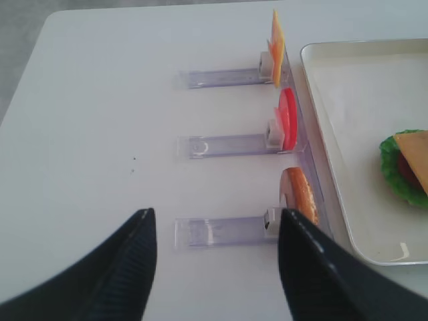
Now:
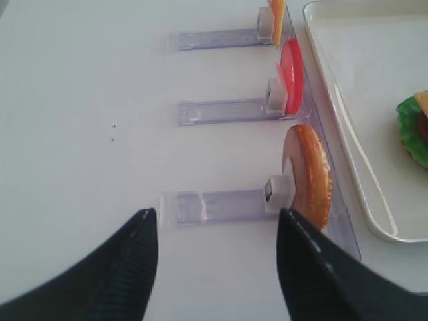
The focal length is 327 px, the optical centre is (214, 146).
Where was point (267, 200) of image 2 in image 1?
[266, 228]
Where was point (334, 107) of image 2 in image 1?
[325, 142]
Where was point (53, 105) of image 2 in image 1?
[81, 139]
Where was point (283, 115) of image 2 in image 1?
[281, 150]
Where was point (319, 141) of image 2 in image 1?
[308, 184]
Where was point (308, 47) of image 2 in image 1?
[304, 85]
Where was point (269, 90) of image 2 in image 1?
[268, 129]
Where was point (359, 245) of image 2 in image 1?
hidden
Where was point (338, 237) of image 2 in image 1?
hidden
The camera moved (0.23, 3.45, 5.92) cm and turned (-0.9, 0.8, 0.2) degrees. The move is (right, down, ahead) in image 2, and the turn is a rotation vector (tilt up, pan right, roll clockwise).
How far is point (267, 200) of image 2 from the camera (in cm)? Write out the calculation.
Same point in image 1: (266, 228)
Lens distortion: small
Without the rotation = (266, 228) rotated by (0.9, -0.8, -0.2) degrees = (261, 222)
Parallax in y = 222 - 200 = 22 px
Pixels from centre = 222 - 146 = 76 px
Depth = (focal length * move down - pixels from centre * move ahead) / parallax = (327 * 3.45 - 76 * 5.92) / 22 = (1128.15 - 449.92) / 22 = 678.23 / 22 = 30.8 cm
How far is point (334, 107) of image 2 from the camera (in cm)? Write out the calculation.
Same point in image 1: (325, 142)
Lens distortion: small
Without the rotation = (325, 142) rotated by (0.9, -0.8, -0.2) degrees = (320, 137)
Parallax in y = 137 - 107 = 30 px
Pixels from centre = 137 - 146 = -9 px
Depth = (focal length * move down - pixels from centre * move ahead) / parallax = (327 * 3.45 - (-9) * 5.92) / 30 = (1128.15 - (-53.28)) / 30 = 1181.43 / 30 = 39.4 cm
